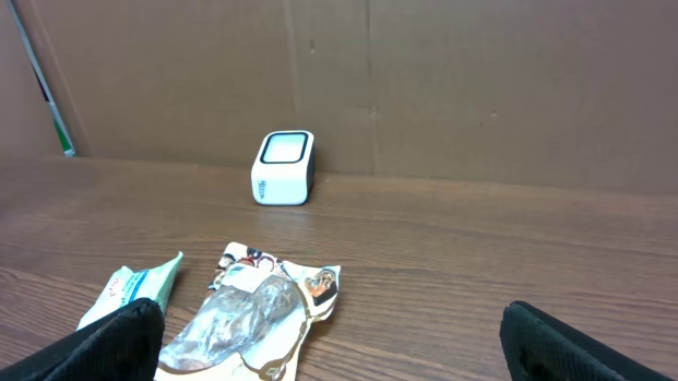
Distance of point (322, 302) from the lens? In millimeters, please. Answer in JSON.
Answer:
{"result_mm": 335}
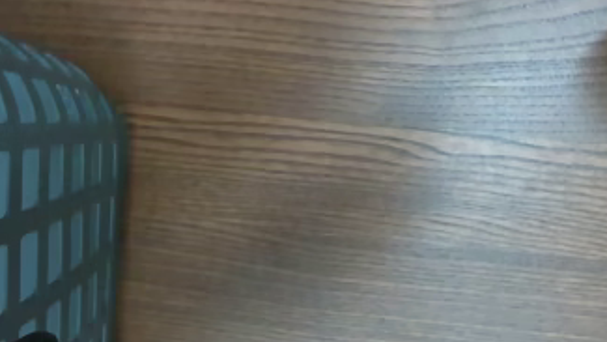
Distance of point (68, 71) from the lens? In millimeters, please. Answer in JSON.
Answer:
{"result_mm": 329}
